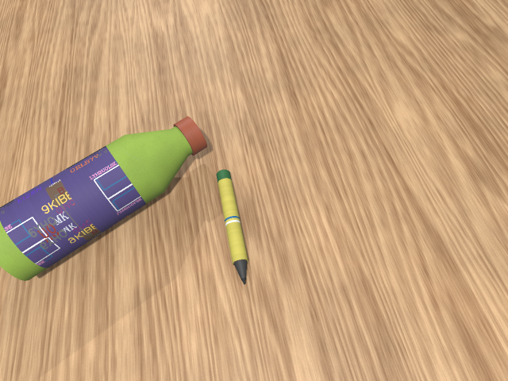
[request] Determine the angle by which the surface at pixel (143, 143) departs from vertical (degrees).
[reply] about 66 deg
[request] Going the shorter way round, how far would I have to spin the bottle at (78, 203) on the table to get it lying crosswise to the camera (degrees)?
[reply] about 37 deg
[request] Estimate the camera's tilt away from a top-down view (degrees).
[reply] about 31 deg
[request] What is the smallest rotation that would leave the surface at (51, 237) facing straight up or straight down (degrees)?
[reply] about 60 deg
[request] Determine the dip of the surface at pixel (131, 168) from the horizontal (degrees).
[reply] about 36 deg
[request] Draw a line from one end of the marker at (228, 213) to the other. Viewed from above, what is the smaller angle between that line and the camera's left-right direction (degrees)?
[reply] about 78 deg
